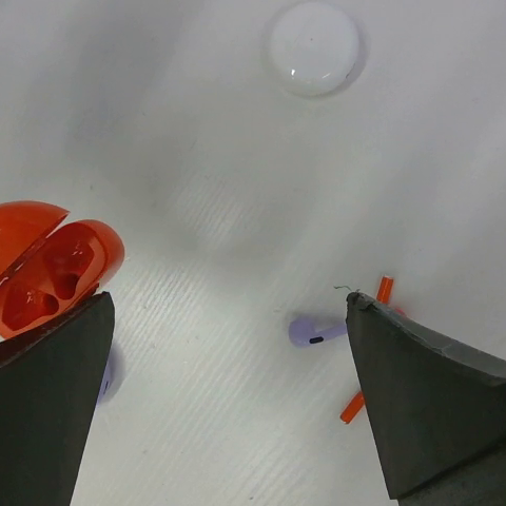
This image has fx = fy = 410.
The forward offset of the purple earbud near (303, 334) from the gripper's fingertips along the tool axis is 27 millimetres.
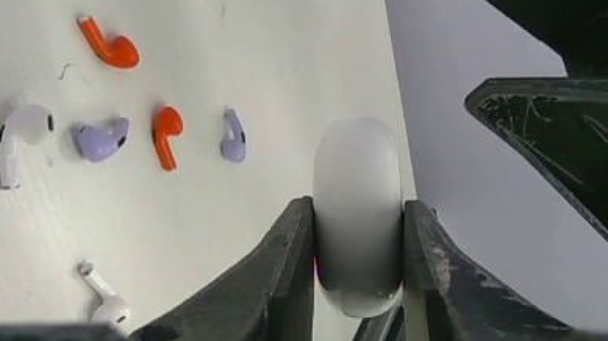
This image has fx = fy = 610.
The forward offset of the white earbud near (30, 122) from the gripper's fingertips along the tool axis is 66 millimetres.
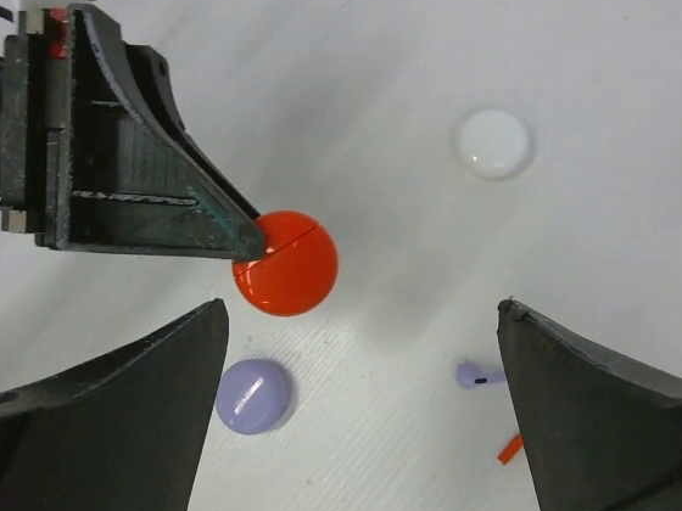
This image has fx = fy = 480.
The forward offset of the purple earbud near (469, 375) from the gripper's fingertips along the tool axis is 47 millimetres.
